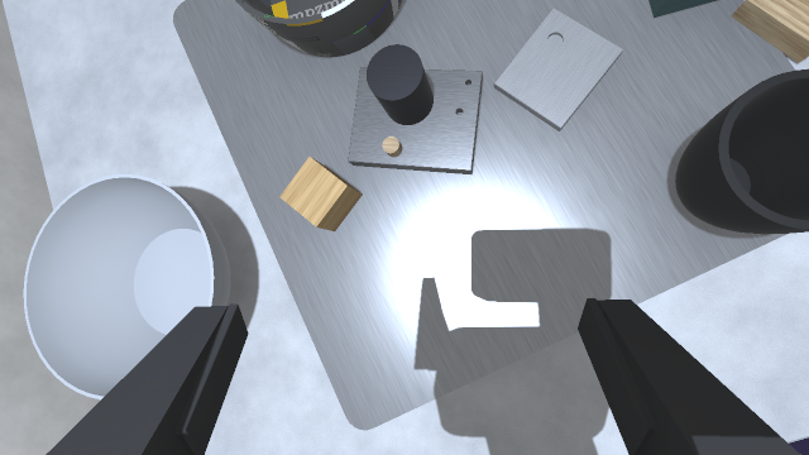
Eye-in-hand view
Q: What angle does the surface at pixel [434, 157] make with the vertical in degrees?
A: Approximately 90°
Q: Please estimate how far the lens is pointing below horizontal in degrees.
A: Approximately 77°
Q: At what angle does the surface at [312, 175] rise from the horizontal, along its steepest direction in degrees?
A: Approximately 0°
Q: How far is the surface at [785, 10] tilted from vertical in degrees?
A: Approximately 90°
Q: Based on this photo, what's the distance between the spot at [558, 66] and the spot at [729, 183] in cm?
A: Approximately 15.3 cm
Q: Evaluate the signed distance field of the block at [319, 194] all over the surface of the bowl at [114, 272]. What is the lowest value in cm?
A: Approximately 5.3 cm
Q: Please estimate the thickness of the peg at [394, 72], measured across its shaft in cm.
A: Approximately 3.8 cm
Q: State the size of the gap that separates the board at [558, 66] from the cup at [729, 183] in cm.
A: Approximately 7.5 cm
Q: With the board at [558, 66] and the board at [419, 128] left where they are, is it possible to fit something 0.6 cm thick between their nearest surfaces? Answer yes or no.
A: Yes
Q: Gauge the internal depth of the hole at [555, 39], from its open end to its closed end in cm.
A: Approximately 0.3 cm
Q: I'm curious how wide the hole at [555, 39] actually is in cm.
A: Approximately 1.1 cm
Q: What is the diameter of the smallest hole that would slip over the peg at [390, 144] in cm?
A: Approximately 1.3 cm
